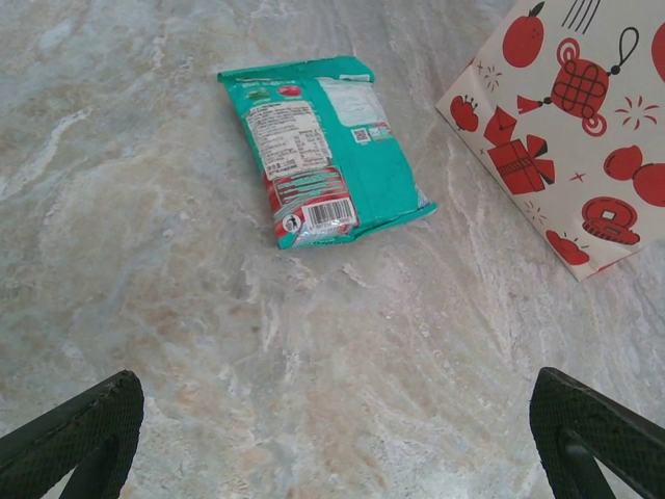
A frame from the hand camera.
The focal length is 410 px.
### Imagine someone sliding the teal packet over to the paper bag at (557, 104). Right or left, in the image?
right

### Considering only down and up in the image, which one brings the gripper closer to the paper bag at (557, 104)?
up

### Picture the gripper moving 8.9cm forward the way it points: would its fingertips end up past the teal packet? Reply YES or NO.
NO

